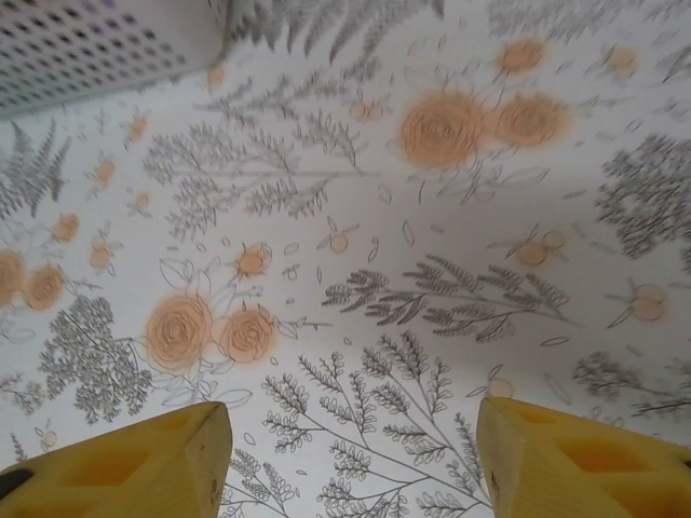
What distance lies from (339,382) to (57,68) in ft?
0.873

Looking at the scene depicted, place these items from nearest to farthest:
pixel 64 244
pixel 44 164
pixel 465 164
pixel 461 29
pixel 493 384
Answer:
pixel 493 384, pixel 465 164, pixel 461 29, pixel 64 244, pixel 44 164

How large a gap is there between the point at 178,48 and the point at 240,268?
0.146 meters

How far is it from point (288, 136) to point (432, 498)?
193 millimetres

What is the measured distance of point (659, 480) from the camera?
0.058m

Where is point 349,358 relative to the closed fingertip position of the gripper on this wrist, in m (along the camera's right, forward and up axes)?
(-0.001, 0.099, -0.010)

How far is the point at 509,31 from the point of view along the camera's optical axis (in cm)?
22.1

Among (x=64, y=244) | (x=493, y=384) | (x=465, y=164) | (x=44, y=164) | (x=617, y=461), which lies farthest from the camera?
(x=44, y=164)

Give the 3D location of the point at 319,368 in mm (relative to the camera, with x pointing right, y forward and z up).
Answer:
(-14, 195, -51)

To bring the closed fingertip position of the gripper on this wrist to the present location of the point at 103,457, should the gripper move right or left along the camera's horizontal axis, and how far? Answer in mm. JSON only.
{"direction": "left", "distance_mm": 43}

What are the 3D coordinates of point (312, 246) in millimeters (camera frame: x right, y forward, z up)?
(-18, 215, 6)

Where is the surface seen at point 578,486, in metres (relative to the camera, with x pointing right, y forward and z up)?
(0.032, 0.058, -0.031)

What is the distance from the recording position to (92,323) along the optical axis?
0.239 metres

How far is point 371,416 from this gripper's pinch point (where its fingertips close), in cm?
9.5

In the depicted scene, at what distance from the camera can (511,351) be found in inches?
6.88

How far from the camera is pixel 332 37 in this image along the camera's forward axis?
25.3cm

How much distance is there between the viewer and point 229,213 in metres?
0.235

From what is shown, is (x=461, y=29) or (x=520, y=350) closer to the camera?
(x=520, y=350)

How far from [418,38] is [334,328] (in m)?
0.167

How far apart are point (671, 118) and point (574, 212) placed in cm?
6.0

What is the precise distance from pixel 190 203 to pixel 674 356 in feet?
0.798

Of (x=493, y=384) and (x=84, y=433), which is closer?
(x=493, y=384)

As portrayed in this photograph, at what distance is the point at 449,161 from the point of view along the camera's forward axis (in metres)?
0.208

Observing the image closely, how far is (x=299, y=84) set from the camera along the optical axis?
0.817 feet

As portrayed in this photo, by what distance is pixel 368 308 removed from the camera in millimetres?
197

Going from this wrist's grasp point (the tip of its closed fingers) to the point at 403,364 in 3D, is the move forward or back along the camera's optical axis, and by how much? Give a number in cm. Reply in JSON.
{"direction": "forward", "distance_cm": 9.2}

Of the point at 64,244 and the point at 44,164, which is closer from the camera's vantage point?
the point at 64,244
